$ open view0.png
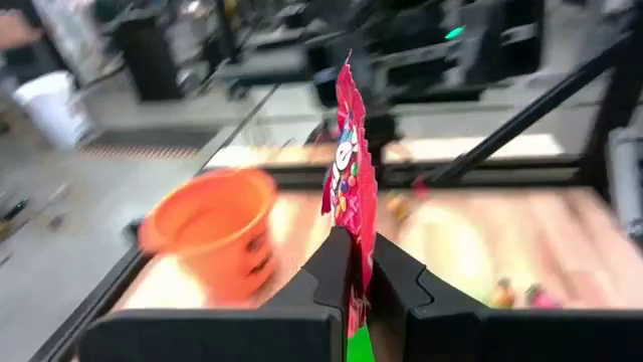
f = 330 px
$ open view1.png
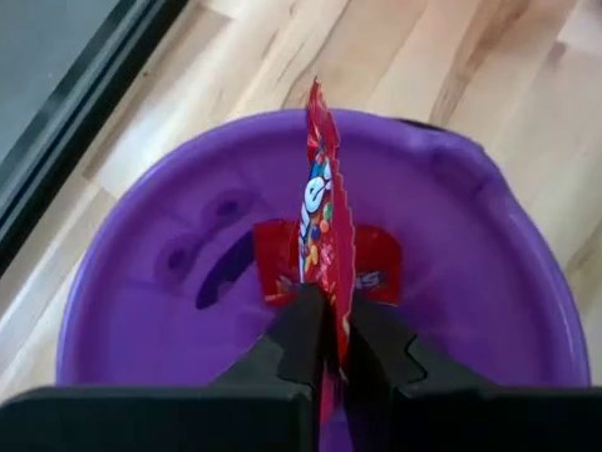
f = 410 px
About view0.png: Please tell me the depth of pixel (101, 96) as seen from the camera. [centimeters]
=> The picture puts pixel (101, 96) at a depth of 456.3 cm.
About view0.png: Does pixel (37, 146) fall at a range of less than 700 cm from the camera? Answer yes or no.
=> Yes.
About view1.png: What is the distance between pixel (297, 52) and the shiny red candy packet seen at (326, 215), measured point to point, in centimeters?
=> distance from pixel (297, 52) to the shiny red candy packet seen at (326, 215) is roughly 24.3 cm
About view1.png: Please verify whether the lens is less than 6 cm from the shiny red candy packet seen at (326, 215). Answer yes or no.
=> No.
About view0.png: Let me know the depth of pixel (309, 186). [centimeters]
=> The scene depth at pixel (309, 186) is 63.6 cm.
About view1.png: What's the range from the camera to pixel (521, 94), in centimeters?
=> Seen from the camera, pixel (521, 94) lies at a depth of 26.5 cm.
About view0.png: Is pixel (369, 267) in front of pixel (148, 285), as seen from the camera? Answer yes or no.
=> Yes.
